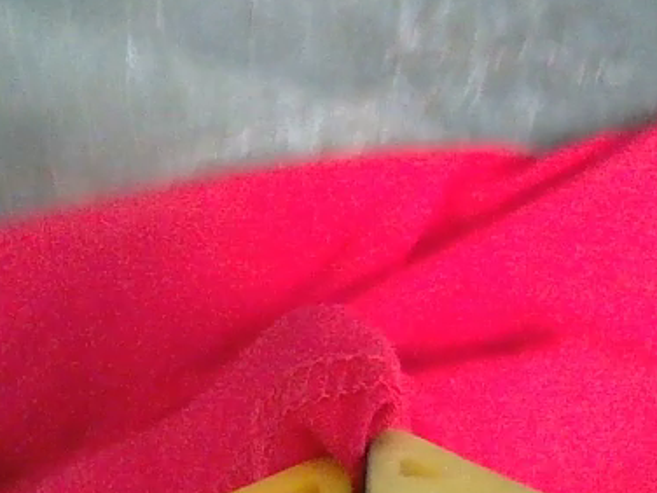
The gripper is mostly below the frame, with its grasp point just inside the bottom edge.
Is the cloth at pixel column 656, row 324 located at the right of the gripper, in this picture? Answer yes or no.
yes

After a 27 cm push forward along its pointing axis, is the end effector still shy of the cloth at pixel column 656, row 324? Answer yes or no.
no

